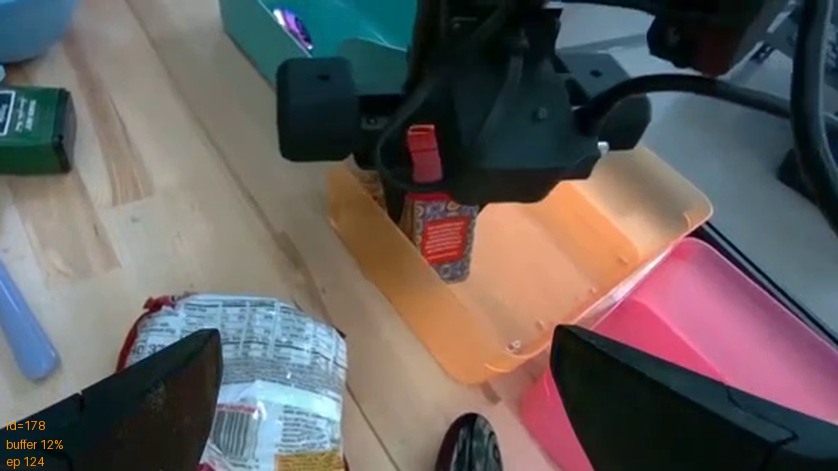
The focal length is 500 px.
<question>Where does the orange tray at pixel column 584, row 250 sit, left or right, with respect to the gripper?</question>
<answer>Right.</answer>
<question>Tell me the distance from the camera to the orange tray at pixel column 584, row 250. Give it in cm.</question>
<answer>About 41.7 centimeters.</answer>
